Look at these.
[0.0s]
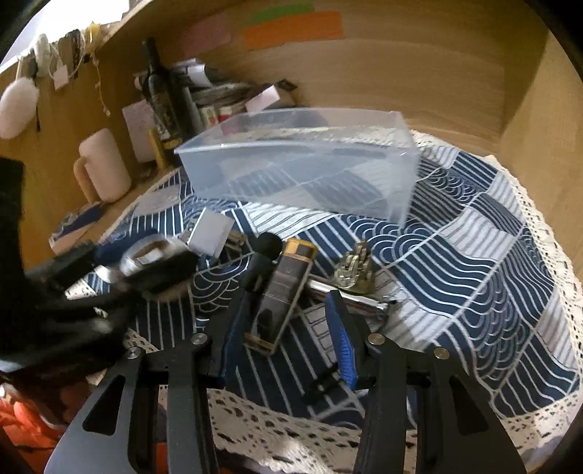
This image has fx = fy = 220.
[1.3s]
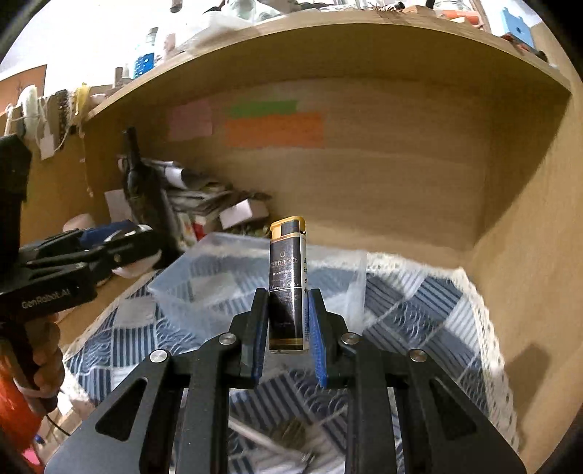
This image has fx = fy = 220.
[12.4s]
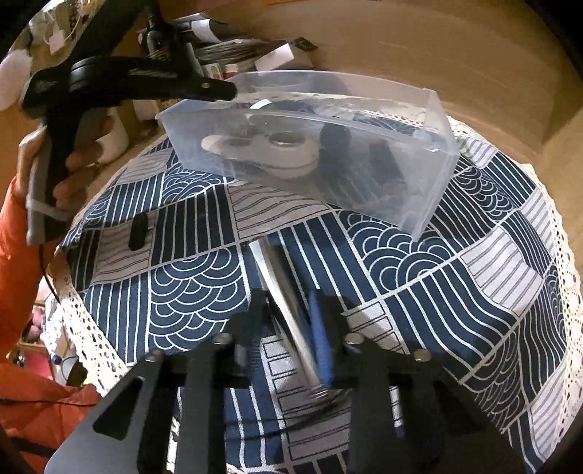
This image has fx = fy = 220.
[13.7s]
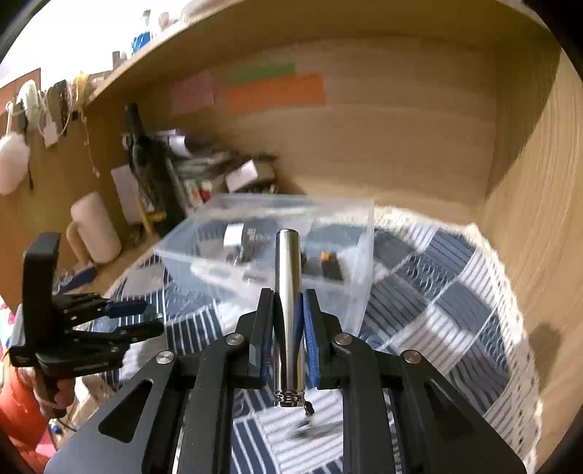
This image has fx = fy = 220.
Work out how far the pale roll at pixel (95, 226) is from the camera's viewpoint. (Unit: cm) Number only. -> 33.9
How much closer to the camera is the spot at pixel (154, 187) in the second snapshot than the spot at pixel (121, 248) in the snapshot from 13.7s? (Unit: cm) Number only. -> 5.7
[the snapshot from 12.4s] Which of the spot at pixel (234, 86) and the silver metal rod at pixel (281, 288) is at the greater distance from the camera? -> spot at pixel (234, 86)
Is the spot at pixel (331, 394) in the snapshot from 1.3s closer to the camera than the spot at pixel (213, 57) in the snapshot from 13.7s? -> yes
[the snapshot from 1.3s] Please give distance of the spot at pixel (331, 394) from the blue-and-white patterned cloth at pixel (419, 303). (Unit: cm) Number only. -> 19.5
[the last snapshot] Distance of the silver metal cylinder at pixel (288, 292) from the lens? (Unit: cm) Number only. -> 11.5
